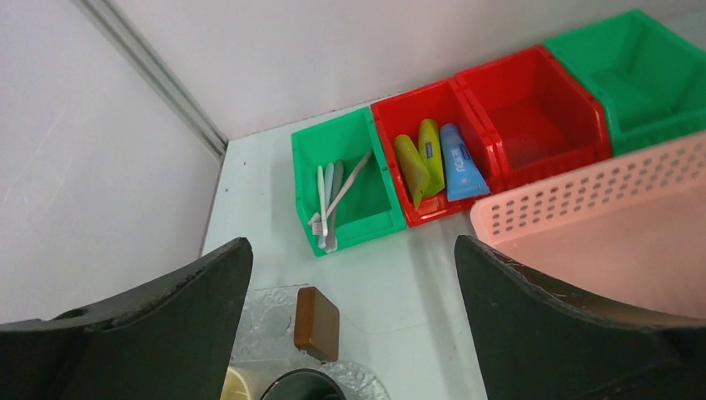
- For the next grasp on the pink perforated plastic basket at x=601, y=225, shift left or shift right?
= right
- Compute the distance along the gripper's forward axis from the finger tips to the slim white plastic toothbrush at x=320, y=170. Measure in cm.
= 31.1
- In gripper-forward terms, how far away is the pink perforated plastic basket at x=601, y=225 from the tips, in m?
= 0.150
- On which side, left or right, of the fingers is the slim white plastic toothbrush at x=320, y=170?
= left
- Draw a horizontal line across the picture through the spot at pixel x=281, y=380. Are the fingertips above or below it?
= above
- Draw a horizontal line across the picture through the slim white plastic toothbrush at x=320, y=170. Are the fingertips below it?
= yes
